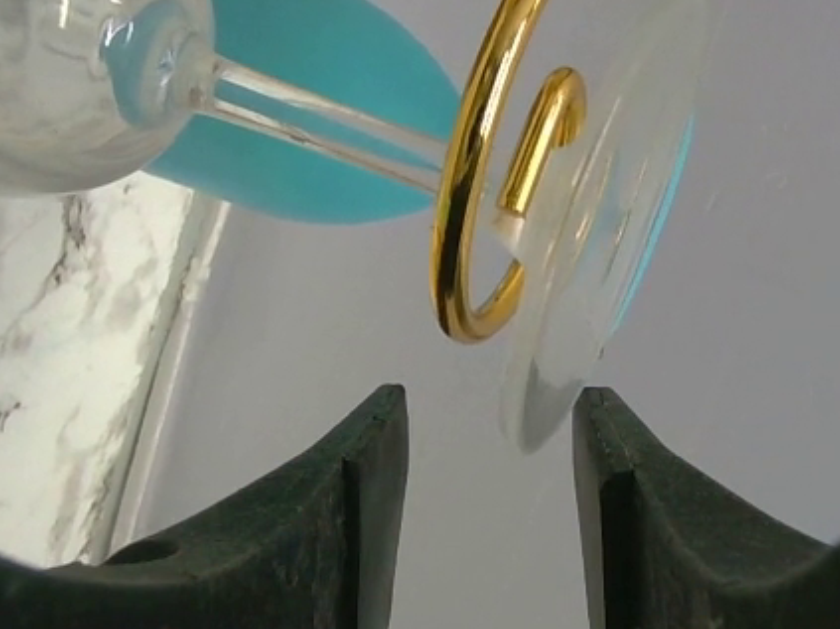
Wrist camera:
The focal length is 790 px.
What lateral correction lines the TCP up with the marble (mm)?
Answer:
left: 223 millimetres
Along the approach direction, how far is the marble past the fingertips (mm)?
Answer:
~152 millimetres
